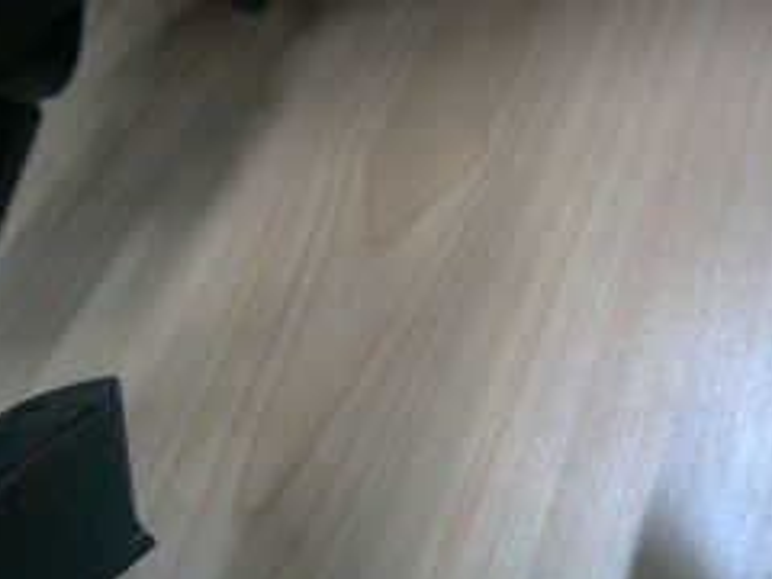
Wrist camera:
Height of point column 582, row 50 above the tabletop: 0.00 meters
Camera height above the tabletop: 0.12 meters
